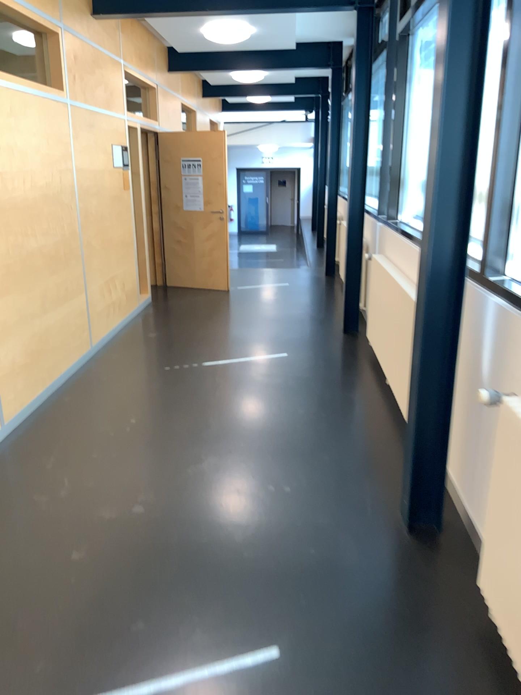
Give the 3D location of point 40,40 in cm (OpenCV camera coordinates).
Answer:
(-158, -216, 419)

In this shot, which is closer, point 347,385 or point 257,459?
point 257,459

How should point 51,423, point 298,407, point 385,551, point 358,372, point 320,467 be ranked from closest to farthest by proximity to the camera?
point 385,551, point 320,467, point 51,423, point 298,407, point 358,372

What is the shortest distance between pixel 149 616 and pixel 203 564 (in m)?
0.34

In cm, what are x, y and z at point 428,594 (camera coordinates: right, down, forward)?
(65, 98, 223)

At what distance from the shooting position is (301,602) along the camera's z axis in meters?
2.19

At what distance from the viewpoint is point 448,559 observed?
243 cm

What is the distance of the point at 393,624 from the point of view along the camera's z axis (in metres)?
2.08

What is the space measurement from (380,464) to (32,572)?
1.82 meters

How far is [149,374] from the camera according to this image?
15.1 ft

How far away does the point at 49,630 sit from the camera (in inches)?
81.1

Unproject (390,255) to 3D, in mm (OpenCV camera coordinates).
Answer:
(1000, -644, 4414)

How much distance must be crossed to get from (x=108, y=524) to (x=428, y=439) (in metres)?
1.51

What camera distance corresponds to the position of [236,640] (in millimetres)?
2025

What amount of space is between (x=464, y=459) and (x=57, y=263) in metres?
3.13

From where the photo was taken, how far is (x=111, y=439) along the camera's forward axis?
3.52 m

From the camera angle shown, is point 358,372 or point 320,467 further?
point 358,372

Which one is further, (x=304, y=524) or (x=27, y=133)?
(x=27, y=133)

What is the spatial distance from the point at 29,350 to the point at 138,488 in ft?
4.70

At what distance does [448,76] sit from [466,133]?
218mm

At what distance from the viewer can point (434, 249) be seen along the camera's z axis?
7.54 ft

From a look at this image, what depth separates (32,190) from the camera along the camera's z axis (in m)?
3.84

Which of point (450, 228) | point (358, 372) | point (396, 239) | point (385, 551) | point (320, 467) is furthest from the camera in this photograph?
point (358, 372)
